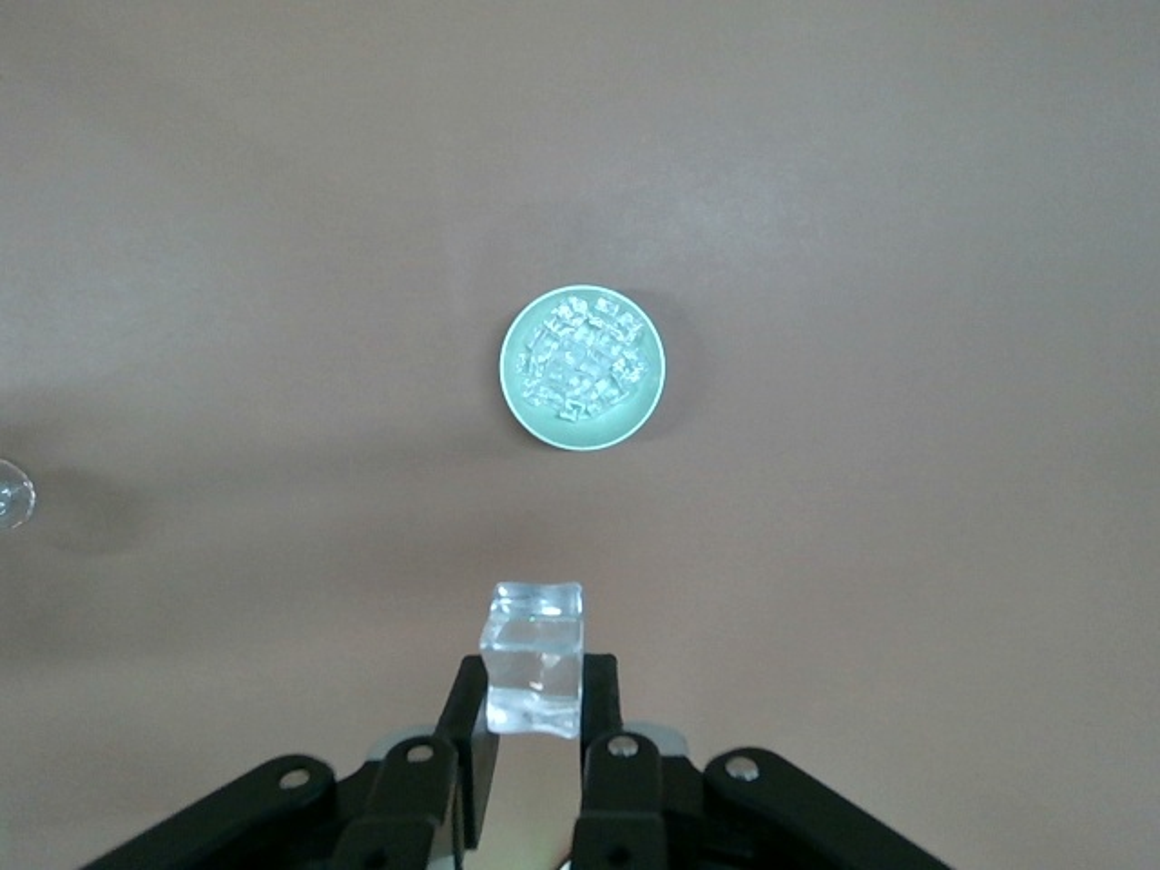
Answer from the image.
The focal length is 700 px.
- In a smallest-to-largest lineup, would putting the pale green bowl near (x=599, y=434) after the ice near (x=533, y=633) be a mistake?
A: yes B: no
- B
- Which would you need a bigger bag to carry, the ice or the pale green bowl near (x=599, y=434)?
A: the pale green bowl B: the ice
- A
